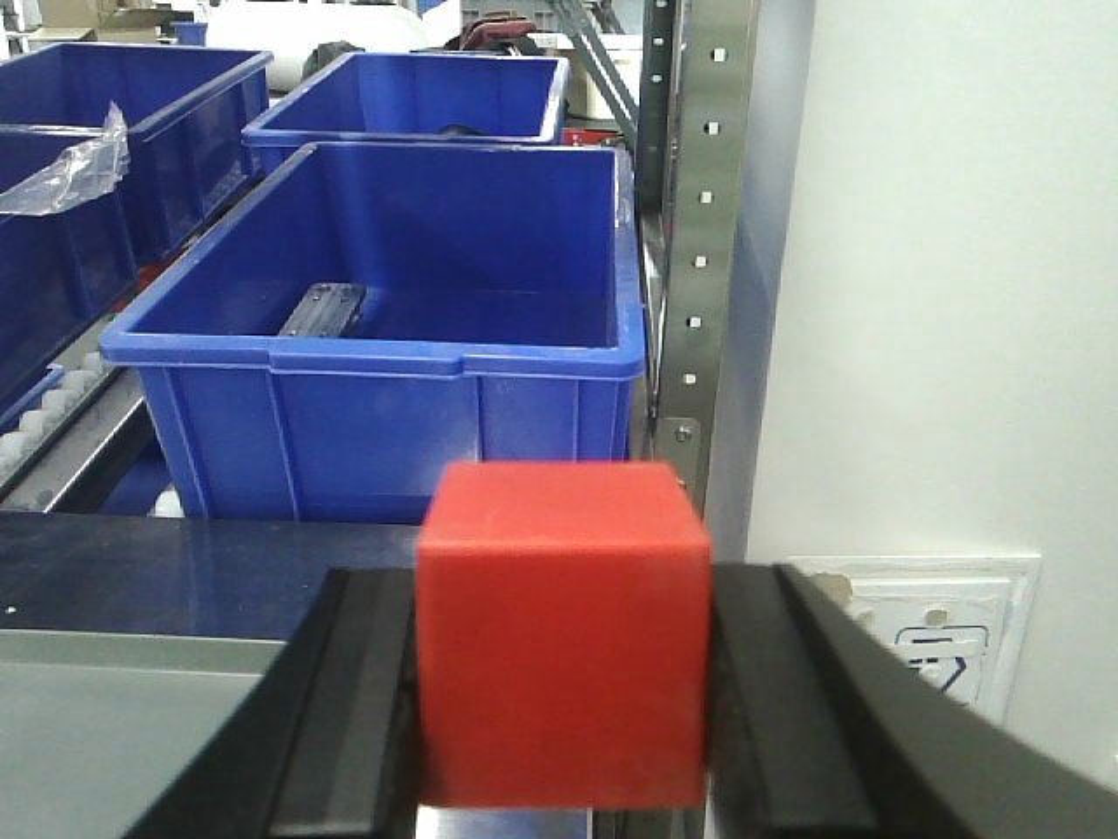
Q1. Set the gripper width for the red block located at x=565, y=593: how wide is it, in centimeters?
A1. About 3.2 centimeters.

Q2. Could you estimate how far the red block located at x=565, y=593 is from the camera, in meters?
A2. About 0.091 meters.

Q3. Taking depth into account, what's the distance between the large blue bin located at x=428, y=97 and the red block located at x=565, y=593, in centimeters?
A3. About 129.9 centimeters.

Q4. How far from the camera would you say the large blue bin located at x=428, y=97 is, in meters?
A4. About 1.290 meters.

